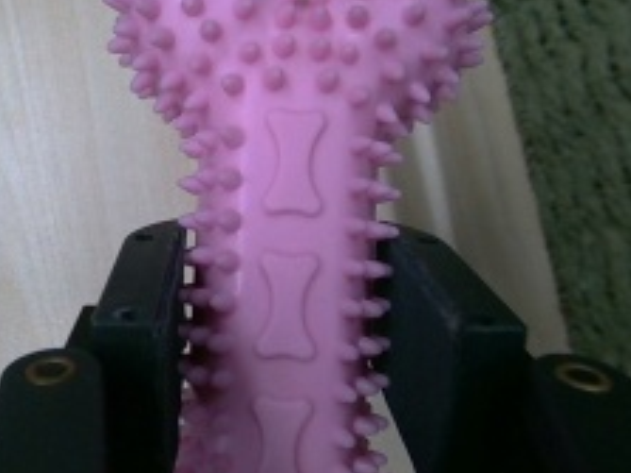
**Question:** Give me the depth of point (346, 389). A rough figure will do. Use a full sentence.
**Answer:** Relative to the camera, point (346, 389) sits at a depth of 8 cm.

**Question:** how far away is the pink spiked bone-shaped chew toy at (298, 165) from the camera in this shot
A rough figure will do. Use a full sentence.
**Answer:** Measured from the camera, the pink spiked bone-shaped chew toy at (298, 165) is 8 cm away.

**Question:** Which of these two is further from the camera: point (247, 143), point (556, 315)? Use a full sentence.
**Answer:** Out of point (247, 143) and point (556, 315), the one further from the camera is point (556, 315).

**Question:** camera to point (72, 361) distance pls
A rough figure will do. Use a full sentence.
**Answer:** The picture puts point (72, 361) at a depth of 6 cm.

